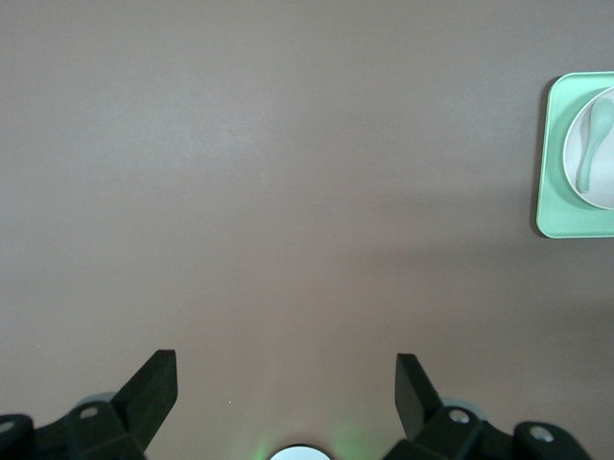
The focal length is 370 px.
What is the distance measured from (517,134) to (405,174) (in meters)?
0.193

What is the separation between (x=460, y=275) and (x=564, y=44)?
1.314 feet

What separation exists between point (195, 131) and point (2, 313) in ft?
1.606

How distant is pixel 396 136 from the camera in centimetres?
60.7

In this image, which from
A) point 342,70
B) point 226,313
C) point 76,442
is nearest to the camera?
point 76,442

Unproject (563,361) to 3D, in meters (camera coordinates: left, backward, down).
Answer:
(-0.466, -0.677, 0.235)

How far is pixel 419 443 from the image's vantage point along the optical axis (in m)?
0.094

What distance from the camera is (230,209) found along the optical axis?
0.632 meters

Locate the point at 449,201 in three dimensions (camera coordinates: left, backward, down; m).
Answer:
(-0.235, -0.626, -0.055)

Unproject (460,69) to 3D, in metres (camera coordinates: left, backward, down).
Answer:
(-0.239, -0.587, -0.262)

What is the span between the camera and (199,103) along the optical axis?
0.601m

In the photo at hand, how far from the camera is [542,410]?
2.280ft

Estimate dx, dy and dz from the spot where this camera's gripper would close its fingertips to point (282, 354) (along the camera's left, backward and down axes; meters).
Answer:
(0.040, -0.515, 0.158)

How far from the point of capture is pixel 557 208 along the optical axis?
2.039ft

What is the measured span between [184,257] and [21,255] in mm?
290

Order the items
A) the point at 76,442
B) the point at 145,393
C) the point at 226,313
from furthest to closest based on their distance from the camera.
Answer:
the point at 226,313
the point at 145,393
the point at 76,442

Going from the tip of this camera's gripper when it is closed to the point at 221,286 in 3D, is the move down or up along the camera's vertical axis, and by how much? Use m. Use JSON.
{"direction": "down", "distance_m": 0.030}

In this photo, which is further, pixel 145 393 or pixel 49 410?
pixel 49 410

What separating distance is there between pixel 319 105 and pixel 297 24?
0.420 feet

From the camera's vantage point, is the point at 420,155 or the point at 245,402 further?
the point at 245,402

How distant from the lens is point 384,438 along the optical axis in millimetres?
709

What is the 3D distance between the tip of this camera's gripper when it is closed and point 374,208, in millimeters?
492

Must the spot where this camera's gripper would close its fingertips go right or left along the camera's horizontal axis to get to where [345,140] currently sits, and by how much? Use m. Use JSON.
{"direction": "right", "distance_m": 0.069}

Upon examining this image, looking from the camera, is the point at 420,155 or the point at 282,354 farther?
the point at 282,354

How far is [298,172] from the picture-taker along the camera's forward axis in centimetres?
62.0

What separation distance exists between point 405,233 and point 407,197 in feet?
0.199

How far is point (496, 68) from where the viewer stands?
23.08 inches
